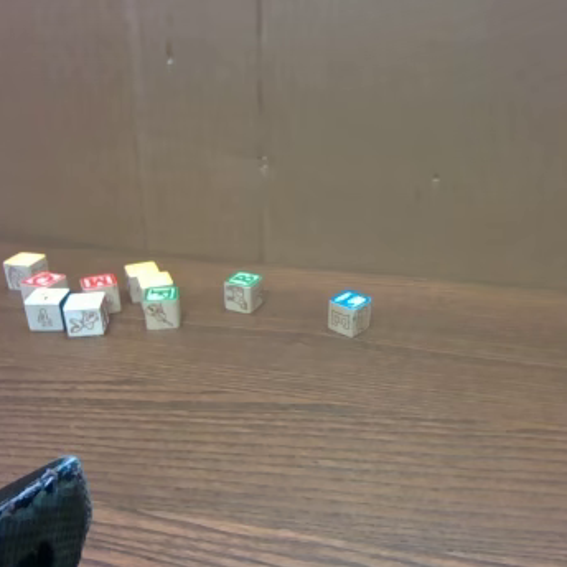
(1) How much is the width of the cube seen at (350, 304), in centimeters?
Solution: About 3.7 cm.
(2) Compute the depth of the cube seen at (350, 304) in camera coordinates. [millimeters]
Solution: About 493 mm.
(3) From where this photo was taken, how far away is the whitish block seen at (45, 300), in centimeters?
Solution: About 47.3 cm.
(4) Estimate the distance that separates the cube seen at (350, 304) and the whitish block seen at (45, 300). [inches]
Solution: About 10.7 in.
